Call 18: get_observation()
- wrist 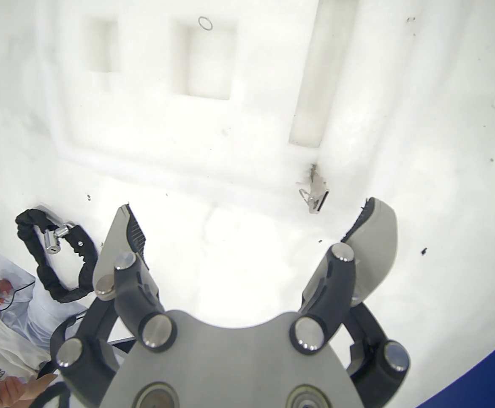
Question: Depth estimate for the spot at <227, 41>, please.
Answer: Looks like 12.6cm.

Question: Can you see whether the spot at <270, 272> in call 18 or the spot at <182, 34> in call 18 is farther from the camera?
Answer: The spot at <270, 272> in call 18 is further away.

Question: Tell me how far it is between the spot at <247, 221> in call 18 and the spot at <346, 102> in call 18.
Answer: ~14.2cm

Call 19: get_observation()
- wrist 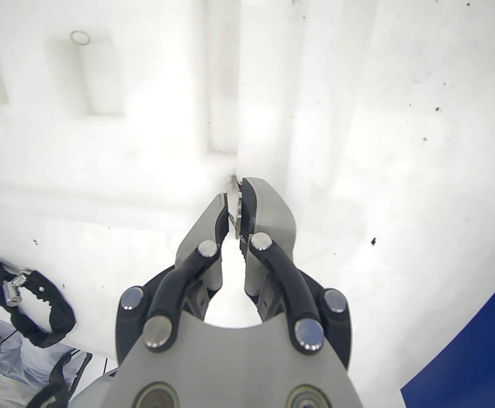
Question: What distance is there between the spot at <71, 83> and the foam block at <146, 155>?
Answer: I get 8.3cm.

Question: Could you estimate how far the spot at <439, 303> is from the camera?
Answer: About 20.6cm from the camera.

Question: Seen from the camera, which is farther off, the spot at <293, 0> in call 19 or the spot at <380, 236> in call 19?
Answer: That would be the spot at <380, 236> in call 19.

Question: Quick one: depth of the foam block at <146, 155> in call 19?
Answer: Its depth is about 16.6cm.

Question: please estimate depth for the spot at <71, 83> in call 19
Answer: I'd estimate 14.5cm.

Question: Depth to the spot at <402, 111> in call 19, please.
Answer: The depth is 13.0cm.

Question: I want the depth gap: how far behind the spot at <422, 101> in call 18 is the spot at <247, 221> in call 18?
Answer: The spot at <247, 221> in call 18 is 8.8cm farther back.

